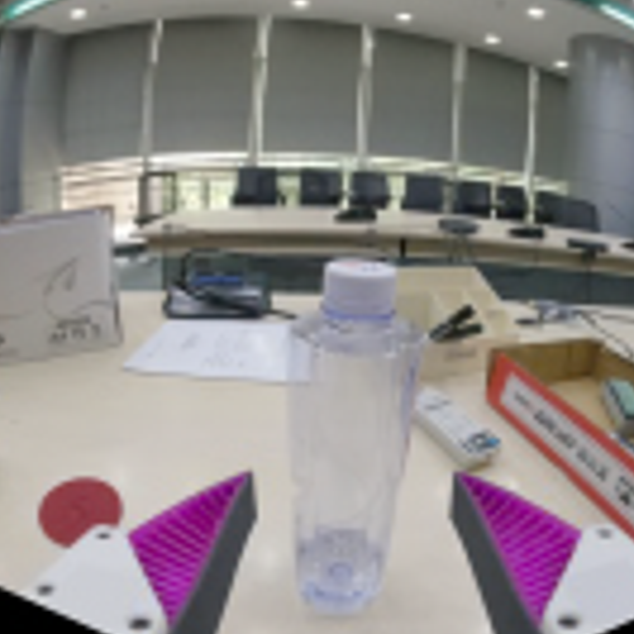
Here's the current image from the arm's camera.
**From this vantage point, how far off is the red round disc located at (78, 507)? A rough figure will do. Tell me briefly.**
About 1 foot from the camera.

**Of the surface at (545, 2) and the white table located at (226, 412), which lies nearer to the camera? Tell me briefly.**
Should be the white table located at (226, 412).

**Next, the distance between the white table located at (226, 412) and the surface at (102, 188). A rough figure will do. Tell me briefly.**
It comes to 17 feet.

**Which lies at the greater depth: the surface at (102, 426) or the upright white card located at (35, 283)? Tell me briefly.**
The upright white card located at (35, 283).

